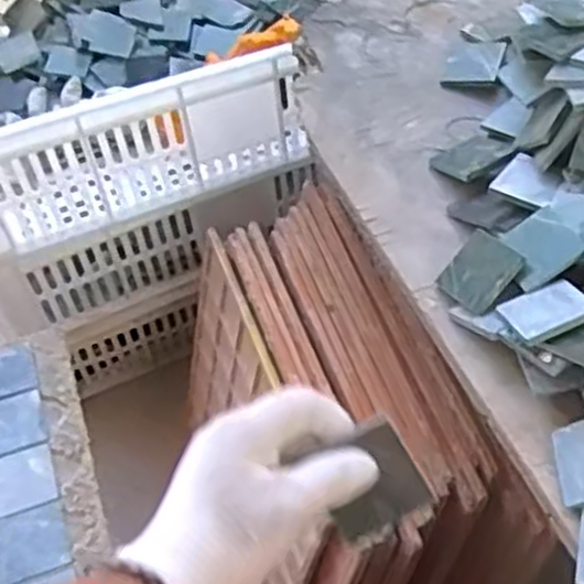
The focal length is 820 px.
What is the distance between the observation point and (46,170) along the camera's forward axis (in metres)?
0.82

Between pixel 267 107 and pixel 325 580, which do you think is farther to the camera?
pixel 267 107

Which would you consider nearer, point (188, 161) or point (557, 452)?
point (557, 452)

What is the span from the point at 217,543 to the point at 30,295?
2.102ft

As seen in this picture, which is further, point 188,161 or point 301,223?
point 188,161

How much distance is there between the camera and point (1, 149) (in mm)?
765

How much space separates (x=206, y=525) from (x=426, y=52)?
0.53 metres

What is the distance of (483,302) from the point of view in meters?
0.53

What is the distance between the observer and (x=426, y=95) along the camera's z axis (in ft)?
2.28

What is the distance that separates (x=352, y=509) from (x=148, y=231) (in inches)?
24.42

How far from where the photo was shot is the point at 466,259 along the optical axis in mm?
569

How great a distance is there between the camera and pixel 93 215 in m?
0.89

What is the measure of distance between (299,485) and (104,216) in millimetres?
586

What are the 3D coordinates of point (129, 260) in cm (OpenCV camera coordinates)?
(-18.6, -3.6, 97.8)

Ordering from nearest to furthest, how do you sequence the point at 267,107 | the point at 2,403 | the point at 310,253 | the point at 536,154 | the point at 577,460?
the point at 577,460
the point at 536,154
the point at 2,403
the point at 310,253
the point at 267,107

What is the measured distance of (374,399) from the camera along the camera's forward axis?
26.74 inches

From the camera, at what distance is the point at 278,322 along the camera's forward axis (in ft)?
2.45

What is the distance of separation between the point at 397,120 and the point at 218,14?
17.73 inches

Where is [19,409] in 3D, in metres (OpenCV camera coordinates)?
(-0.217, 0.094, 0.681)

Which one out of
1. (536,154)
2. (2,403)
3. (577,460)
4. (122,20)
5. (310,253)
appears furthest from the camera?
(122,20)

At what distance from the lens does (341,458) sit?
15.22 inches

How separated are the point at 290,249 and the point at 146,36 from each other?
1.258ft

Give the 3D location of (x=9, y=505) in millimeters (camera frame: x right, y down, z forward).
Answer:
(-211, 161, 638)
